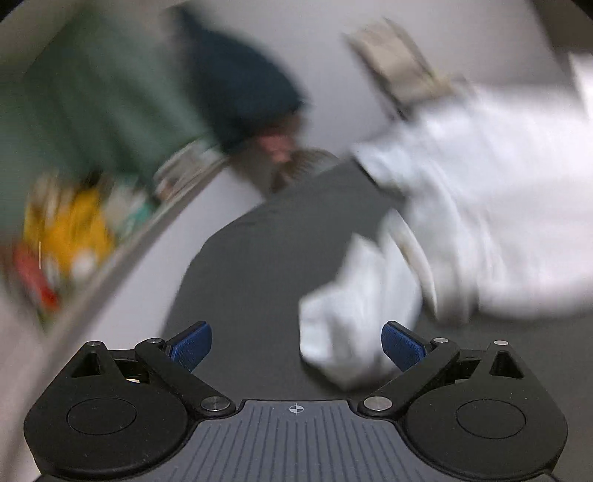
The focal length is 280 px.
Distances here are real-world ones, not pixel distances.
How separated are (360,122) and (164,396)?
6.528ft

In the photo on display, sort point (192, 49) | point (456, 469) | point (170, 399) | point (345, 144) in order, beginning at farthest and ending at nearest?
point (345, 144)
point (192, 49)
point (170, 399)
point (456, 469)

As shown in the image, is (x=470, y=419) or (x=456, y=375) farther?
(x=456, y=375)

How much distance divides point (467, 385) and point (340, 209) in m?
0.308

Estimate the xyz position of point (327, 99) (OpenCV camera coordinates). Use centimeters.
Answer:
(22.8, -110.1, 162.1)

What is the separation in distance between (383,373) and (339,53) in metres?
1.943

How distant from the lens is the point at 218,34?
119.0 cm

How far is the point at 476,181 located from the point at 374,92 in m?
1.770

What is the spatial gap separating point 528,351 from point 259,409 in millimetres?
132

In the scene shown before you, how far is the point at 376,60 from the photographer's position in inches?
56.50

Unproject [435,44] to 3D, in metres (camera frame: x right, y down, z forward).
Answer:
(0.999, -1.547, 1.321)

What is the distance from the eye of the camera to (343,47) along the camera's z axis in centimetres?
140.8

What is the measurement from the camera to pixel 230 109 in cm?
130.1

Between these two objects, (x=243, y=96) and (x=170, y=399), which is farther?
(x=243, y=96)

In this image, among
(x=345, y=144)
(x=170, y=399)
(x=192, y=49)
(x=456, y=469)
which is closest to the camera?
(x=456, y=469)

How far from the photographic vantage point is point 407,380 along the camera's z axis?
0.232 feet

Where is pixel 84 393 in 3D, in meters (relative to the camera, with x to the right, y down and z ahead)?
(-0.055, 0.034, 0.054)

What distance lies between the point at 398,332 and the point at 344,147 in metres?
1.909

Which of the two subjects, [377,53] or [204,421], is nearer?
[204,421]

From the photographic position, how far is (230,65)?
1.240 m

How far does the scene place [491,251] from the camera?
0.157 m

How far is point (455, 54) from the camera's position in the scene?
1.337 metres

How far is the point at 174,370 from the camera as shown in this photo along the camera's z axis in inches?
2.99
